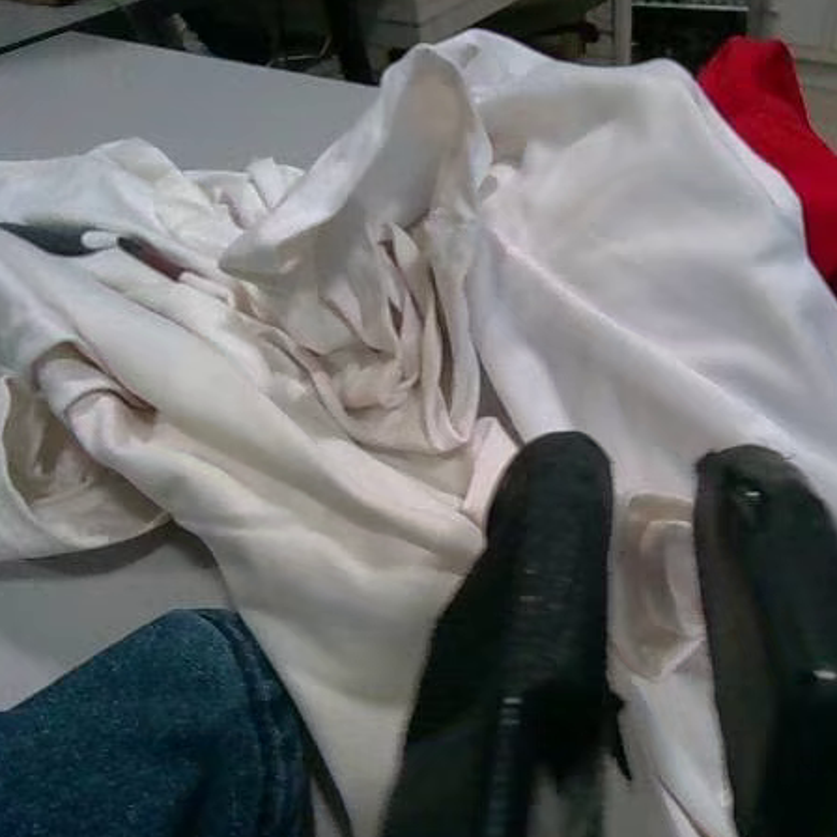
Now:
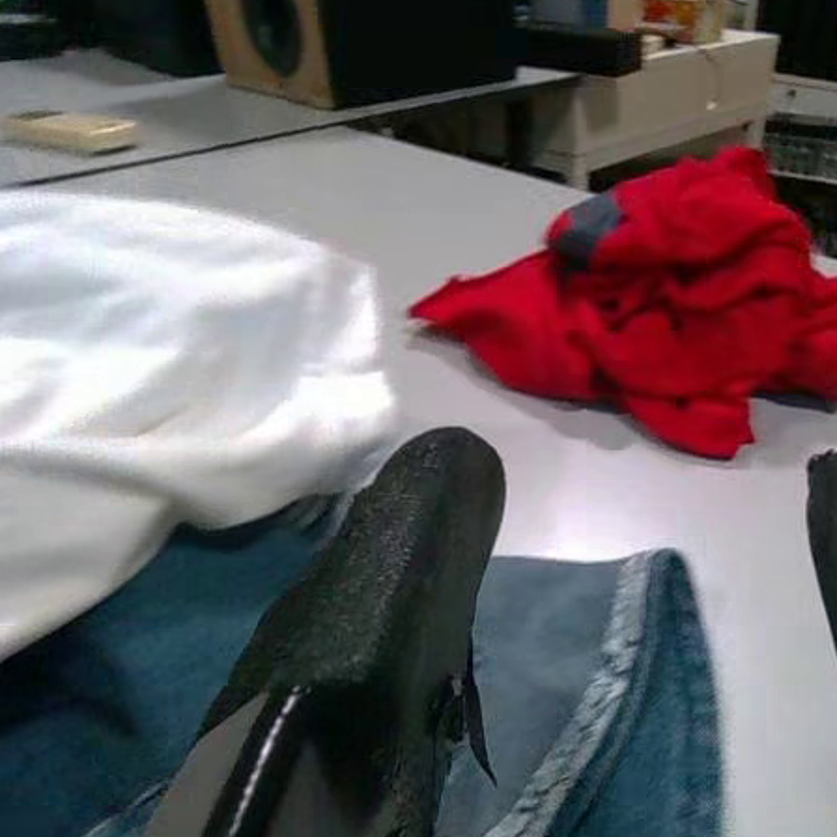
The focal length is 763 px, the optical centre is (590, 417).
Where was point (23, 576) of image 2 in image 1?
out of view
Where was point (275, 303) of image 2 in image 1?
out of view
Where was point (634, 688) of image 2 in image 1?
out of view
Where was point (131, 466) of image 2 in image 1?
out of view
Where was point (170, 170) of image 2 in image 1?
out of view
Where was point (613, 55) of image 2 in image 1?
out of view
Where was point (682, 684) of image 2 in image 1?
out of view
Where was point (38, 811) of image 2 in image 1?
out of view
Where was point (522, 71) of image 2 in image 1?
out of view
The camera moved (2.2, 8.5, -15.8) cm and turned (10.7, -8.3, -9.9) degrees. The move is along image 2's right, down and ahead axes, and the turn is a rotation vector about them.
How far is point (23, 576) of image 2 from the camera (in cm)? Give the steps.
Match in image 1: out of view, so can't triangulate
Estimated depth ≈ 15.3 cm
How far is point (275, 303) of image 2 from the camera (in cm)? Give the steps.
Match in image 1: out of view, so can't triangulate
Estimated depth ≈ 22.1 cm
